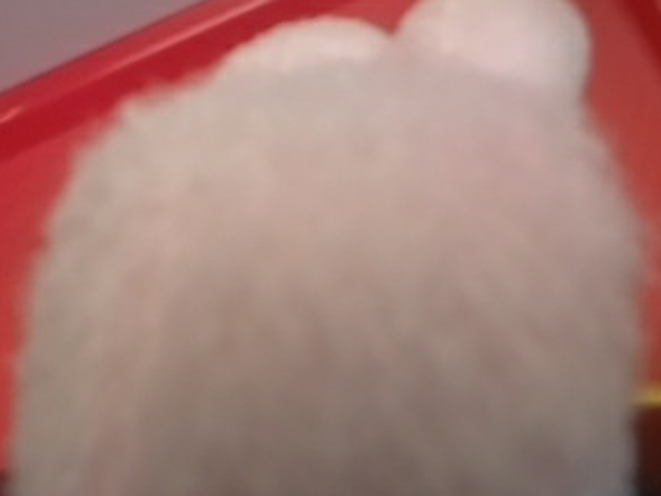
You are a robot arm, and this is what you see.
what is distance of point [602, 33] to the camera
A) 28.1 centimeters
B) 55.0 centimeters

A

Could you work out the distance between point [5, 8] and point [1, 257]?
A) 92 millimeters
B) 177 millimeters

A

